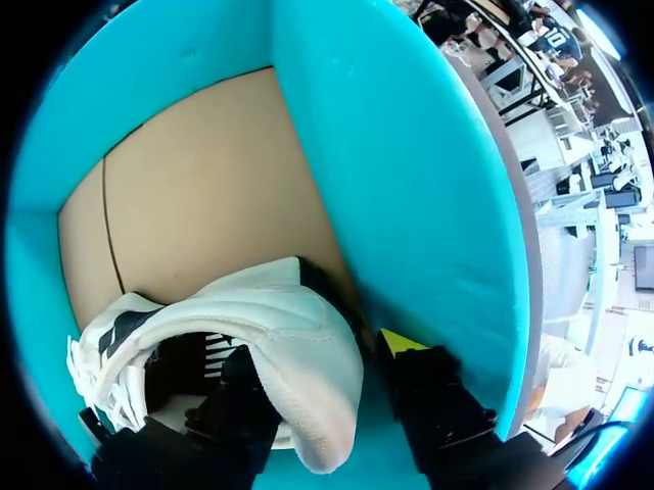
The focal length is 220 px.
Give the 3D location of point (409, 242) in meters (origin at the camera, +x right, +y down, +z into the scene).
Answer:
(0.023, -0.003, 0.070)

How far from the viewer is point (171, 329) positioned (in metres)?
0.064

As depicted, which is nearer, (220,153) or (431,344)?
(431,344)

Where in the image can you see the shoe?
[295, 336]

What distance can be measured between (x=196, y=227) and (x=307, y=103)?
0.118 meters

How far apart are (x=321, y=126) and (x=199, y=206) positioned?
0.110 metres

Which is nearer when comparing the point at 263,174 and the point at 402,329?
the point at 402,329

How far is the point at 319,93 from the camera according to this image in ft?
0.273

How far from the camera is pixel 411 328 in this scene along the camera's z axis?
9.4 cm

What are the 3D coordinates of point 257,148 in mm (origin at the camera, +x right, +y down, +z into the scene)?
(-66, -80, 145)

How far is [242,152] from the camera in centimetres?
14.3

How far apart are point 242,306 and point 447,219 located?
0.246ft

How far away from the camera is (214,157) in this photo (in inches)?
5.41

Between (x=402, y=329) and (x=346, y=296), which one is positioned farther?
(x=346, y=296)

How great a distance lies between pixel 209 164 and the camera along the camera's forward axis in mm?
137

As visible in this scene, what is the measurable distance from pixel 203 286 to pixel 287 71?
17.2 cm

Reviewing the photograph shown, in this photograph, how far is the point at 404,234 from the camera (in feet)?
0.233

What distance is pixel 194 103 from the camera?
127mm

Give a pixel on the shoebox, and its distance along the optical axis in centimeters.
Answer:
[409,153], 5.1 centimeters
